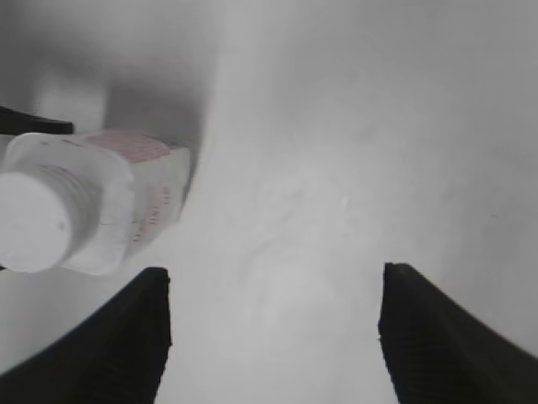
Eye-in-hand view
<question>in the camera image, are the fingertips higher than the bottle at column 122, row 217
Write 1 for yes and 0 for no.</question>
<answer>0.</answer>
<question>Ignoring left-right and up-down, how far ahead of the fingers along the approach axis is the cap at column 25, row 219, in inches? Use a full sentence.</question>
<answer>Projected onto the approach axis, the distance from the fingertips to the cap at column 25, row 219 comes to 2.0 in.</answer>
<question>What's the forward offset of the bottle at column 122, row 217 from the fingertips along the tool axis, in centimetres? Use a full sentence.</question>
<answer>Depth-wise, along the approach, the bottle at column 122, row 217 lies in front of the fingers by 7.6 cm.</answer>
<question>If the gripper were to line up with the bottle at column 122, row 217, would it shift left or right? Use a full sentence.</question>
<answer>To line up with the bottle at column 122, row 217, the gripper must shift left.</answer>
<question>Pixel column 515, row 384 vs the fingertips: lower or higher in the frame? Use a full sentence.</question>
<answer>In the frame, pixel column 515, row 384 appears lower than the fingertips.</answer>
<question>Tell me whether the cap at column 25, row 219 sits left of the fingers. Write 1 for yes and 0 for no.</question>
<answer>1</answer>
